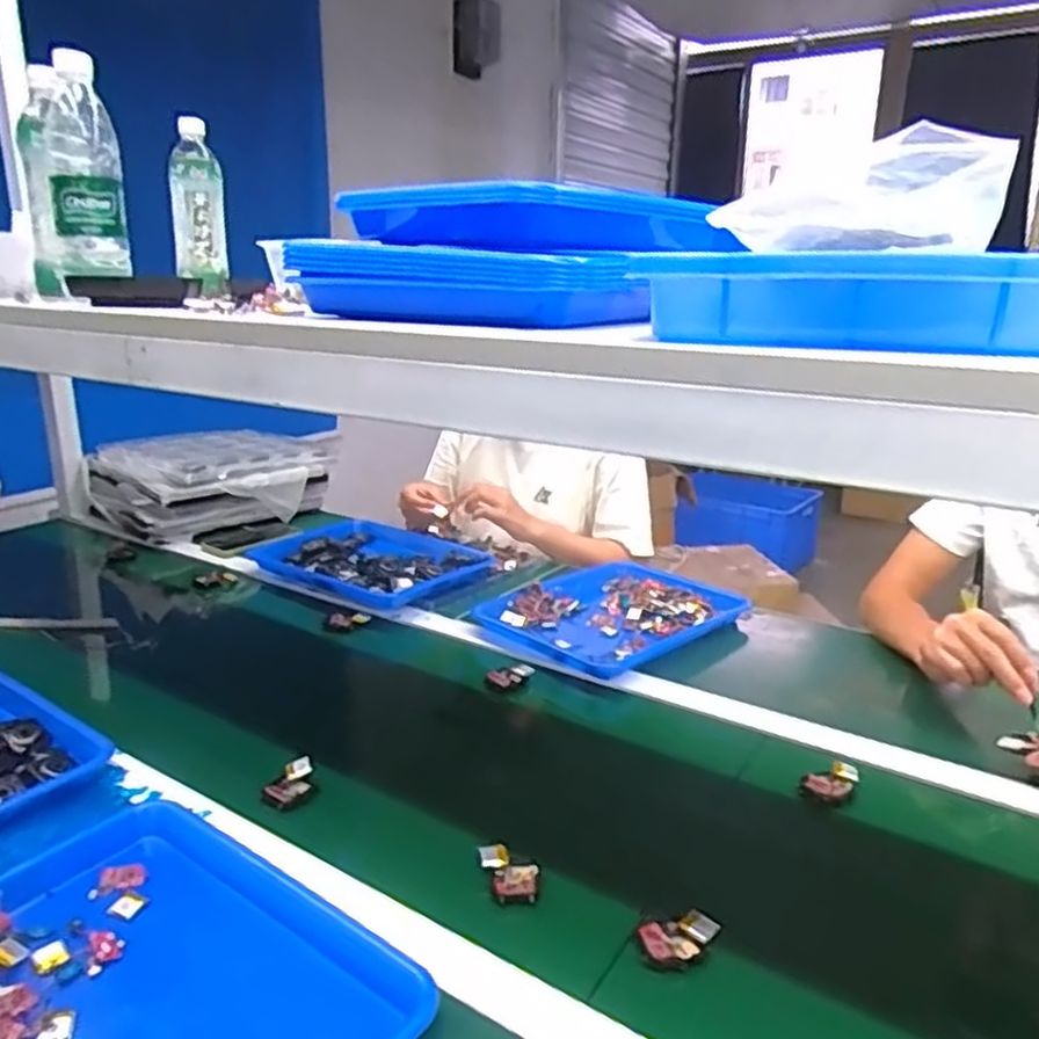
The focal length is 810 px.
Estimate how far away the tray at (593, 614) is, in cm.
111.5
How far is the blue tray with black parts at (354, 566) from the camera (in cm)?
129.8
